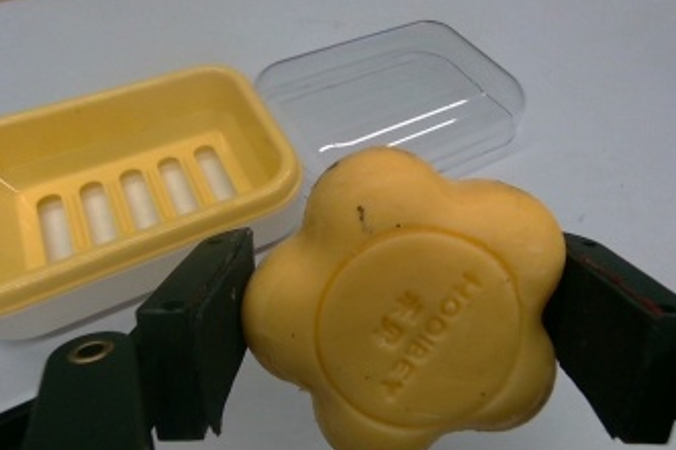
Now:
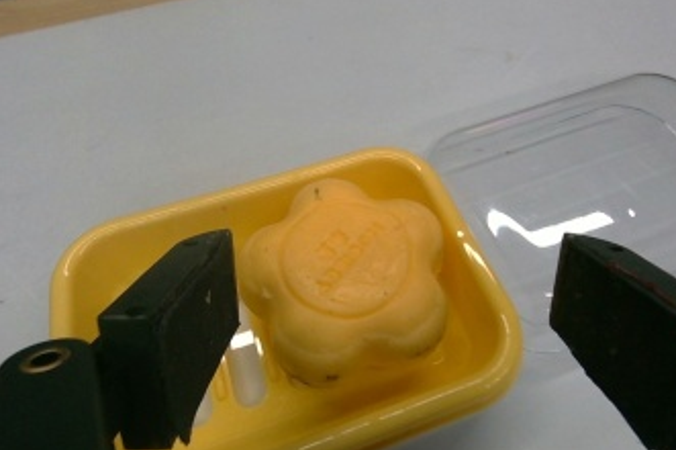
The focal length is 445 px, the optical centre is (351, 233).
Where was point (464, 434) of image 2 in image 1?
hidden
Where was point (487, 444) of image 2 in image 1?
hidden
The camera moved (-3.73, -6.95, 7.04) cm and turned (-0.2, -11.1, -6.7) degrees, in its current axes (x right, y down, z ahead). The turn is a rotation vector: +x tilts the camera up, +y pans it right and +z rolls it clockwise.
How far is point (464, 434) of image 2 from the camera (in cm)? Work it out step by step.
In image 1: hidden, so can't triangulate
Depth by eye ≈ 21.2 cm
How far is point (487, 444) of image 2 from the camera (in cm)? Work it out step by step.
In image 1: hidden, so can't triangulate
Depth by eye ≈ 20.9 cm
